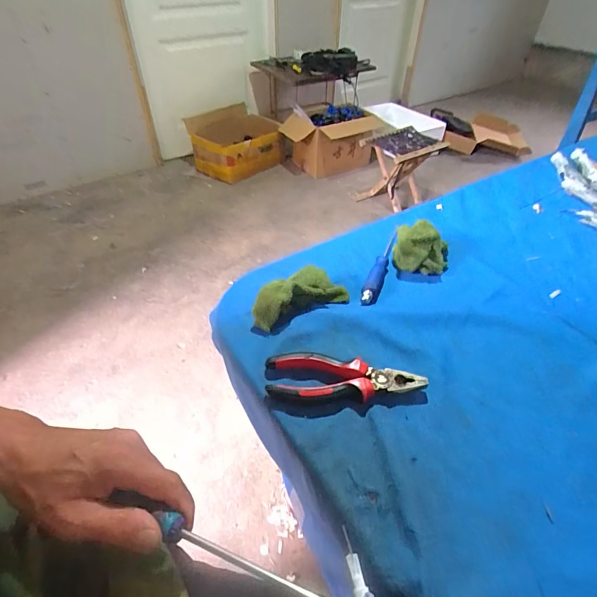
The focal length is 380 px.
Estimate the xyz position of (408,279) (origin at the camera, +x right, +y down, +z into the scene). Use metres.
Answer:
(0.151, -0.026, 0.527)

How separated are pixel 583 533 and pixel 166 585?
1.088 ft

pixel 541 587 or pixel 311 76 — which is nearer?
pixel 541 587

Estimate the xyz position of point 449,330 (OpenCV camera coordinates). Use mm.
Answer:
(178, 37, 453)

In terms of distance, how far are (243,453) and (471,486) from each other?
0.773 metres

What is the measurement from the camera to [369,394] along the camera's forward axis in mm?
380

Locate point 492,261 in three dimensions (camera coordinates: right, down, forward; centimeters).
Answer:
(27.9, -5.3, 55.2)

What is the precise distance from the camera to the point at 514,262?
551 mm

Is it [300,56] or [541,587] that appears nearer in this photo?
[541,587]

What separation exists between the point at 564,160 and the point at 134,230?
5.403ft

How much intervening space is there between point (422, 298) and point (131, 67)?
6.918 feet

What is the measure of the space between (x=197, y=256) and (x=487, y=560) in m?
1.502

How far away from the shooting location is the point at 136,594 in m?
0.297

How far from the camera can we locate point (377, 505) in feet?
1.031

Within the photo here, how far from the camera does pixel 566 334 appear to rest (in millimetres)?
448

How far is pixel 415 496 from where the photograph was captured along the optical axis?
32.0 cm

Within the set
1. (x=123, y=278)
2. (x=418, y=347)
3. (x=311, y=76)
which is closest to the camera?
(x=418, y=347)

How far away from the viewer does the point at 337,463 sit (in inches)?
13.38

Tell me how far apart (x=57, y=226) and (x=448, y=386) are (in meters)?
1.911

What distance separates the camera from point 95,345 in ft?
4.169

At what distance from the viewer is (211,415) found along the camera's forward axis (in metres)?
1.075

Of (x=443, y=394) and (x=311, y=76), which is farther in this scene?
(x=311, y=76)

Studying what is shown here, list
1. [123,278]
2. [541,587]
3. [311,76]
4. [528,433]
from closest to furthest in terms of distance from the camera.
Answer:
1. [541,587]
2. [528,433]
3. [123,278]
4. [311,76]
